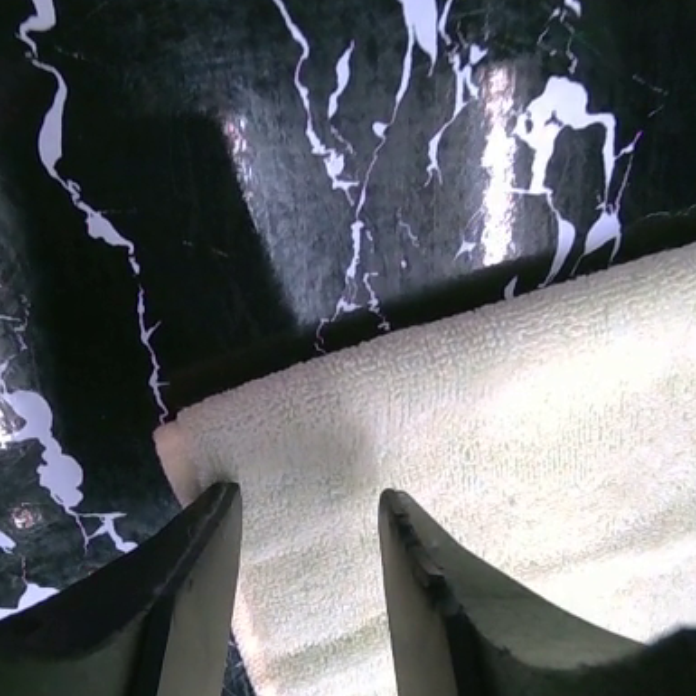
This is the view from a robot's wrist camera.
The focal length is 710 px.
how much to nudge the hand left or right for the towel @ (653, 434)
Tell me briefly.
88 millimeters to the right.

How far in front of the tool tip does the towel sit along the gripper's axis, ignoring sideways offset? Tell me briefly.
31 millimeters more.

